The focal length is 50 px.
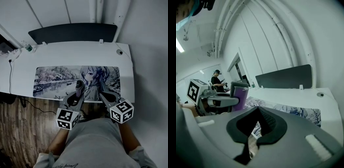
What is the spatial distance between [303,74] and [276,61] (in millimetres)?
401

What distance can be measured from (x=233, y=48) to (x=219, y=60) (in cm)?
198.4

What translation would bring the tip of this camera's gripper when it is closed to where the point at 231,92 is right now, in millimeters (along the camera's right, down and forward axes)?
(-86, -19, 47)

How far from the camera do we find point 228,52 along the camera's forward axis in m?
1.597

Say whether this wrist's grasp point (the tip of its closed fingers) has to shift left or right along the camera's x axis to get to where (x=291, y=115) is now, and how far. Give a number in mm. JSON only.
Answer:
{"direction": "right", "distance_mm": 60}

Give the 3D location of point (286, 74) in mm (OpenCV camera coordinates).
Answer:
(303, -99, 511)

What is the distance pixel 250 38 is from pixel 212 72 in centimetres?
294.5

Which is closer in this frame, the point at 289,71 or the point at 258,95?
the point at 289,71

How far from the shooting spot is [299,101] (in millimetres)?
338

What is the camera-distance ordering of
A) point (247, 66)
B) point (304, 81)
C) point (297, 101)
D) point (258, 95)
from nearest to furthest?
point (297, 101), point (304, 81), point (258, 95), point (247, 66)

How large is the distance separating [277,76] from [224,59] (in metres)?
3.047

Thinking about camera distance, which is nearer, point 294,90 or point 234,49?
point 294,90

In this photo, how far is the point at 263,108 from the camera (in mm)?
96

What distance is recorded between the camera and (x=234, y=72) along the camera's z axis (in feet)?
7.077

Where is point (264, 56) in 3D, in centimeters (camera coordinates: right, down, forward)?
(7.8, -44.7, 73.4)

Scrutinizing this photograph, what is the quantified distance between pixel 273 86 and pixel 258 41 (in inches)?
30.87

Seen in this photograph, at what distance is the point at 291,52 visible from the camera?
0.420 meters

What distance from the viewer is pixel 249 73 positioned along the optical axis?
1203 millimetres

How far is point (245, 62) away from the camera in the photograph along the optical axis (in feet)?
3.705

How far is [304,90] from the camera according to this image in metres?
0.420

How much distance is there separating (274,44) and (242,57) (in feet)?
2.863

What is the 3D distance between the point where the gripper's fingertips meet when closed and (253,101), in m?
0.509

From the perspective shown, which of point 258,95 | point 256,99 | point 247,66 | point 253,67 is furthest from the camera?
point 247,66

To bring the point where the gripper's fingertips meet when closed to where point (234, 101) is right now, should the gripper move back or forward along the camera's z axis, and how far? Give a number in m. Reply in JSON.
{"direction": "forward", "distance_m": 0.041}

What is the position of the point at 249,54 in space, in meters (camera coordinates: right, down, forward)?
(-0.214, -0.606, 0.930)

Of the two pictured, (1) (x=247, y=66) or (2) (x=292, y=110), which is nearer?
(2) (x=292, y=110)

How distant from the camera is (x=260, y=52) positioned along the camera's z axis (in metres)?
0.752
